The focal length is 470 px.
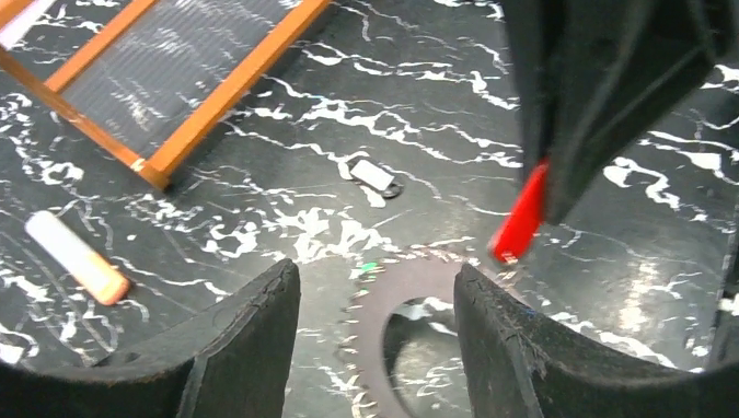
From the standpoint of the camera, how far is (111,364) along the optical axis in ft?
0.233

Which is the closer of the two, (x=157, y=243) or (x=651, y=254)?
(x=651, y=254)

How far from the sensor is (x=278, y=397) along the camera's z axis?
0.398ft

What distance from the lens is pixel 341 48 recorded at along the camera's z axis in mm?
436

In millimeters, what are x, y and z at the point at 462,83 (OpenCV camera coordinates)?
(78, -104, 393)

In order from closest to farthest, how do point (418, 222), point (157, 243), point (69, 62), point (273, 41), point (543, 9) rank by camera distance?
point (543, 9)
point (418, 222)
point (157, 243)
point (273, 41)
point (69, 62)

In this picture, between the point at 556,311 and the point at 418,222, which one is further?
the point at 418,222

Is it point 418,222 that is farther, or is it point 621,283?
point 418,222

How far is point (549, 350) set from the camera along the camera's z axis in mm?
76

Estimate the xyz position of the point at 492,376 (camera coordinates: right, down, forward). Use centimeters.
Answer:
(2.5, 3.4, 9.6)

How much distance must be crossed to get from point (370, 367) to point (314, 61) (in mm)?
276

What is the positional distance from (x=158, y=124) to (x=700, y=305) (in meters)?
0.447

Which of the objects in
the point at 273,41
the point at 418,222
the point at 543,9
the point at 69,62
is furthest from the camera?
the point at 69,62

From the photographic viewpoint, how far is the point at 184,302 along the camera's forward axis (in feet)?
1.171

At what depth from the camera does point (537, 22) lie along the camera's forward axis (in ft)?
0.458

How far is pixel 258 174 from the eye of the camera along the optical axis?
39.3cm

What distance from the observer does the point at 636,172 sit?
33.2 centimetres

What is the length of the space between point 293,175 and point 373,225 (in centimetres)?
8.2

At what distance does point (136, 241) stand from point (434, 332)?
9.87 inches

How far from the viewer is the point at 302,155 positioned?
0.393 meters

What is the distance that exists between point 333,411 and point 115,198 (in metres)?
0.264

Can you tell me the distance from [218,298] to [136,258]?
8.4cm

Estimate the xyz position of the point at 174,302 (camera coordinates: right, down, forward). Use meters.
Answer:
(-0.146, 0.070, 0.358)
